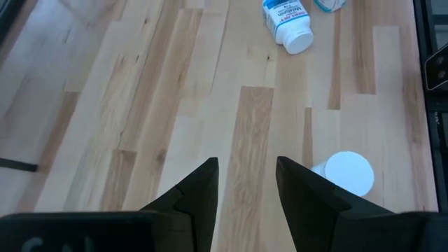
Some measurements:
Q1. If an editor dragged the two together until they overlapped, respecting occlusion by depth, which of the white cap located at column 299, row 37 or the pale round cap located at column 347, row 170 would stay fully visible?
A1. The pale round cap.

Q2. If the camera's view of one object were obstructed by the other after lining them up, which would be doing the obstructing, the pale round cap located at column 347, row 170 or the white cap located at column 299, row 37?
A2. The pale round cap.

Q3. Would the white cap located at column 299, row 37 be cut away before the middle if you cropped the photo bit by bit from its right side?
A3. Yes.

